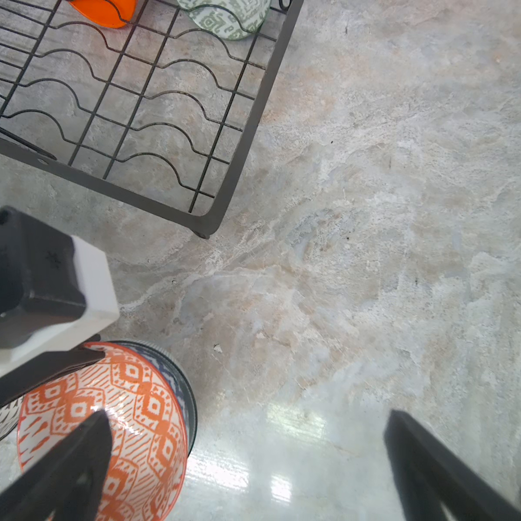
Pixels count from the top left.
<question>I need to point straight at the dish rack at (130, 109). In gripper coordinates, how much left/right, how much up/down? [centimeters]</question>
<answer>left by 12.5 cm, then up by 8.3 cm</answer>
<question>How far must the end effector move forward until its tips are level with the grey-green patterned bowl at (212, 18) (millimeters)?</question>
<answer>about 334 mm</answer>
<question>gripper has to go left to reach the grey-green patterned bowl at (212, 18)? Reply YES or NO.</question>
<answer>YES</answer>
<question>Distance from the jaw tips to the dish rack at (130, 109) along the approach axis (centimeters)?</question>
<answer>about 29.1 cm</answer>
